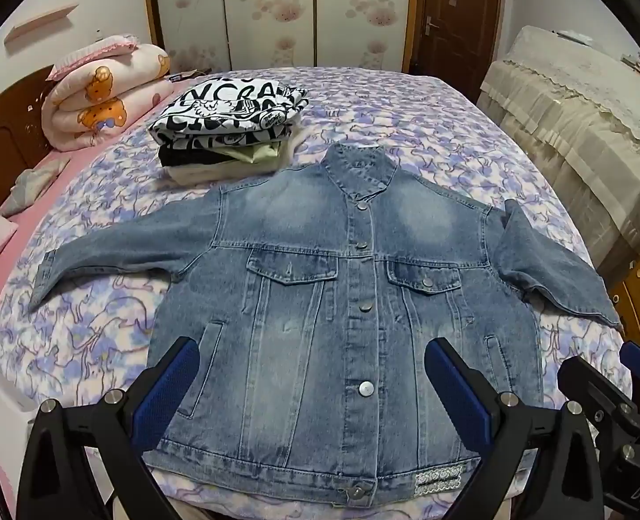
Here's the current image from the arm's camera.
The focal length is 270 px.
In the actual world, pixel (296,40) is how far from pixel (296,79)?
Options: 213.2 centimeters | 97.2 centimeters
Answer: 97.2 centimeters
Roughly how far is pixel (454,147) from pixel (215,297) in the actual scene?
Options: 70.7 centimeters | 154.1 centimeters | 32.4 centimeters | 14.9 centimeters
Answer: 70.7 centimeters
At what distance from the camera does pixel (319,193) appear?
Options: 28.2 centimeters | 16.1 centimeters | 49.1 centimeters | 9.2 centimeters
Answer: 49.1 centimeters
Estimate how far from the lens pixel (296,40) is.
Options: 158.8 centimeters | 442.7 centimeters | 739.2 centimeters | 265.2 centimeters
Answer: 158.8 centimeters
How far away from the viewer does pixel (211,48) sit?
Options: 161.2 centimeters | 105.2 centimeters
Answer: 161.2 centimeters
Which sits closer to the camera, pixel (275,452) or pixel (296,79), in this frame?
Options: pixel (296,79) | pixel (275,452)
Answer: pixel (275,452)
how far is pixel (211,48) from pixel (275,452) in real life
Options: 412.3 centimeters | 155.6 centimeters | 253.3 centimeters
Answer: 253.3 centimeters
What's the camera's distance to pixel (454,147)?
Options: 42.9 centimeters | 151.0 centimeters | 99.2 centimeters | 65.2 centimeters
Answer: 65.2 centimeters
